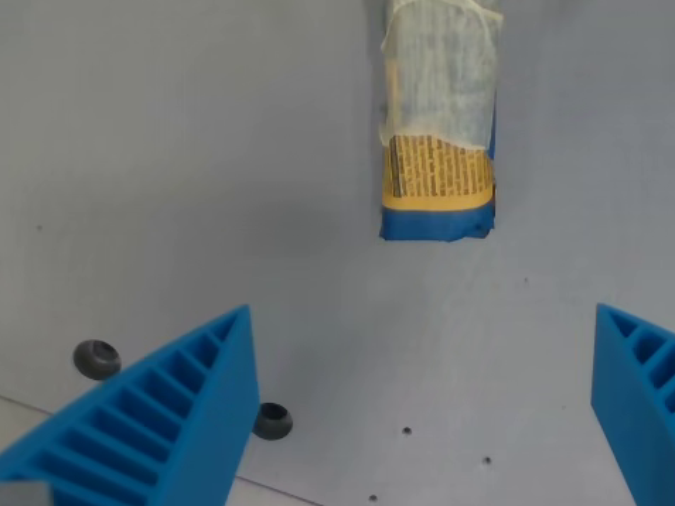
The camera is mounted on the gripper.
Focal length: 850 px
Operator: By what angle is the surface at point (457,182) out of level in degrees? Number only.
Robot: 10
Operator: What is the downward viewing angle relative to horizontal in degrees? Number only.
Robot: 69
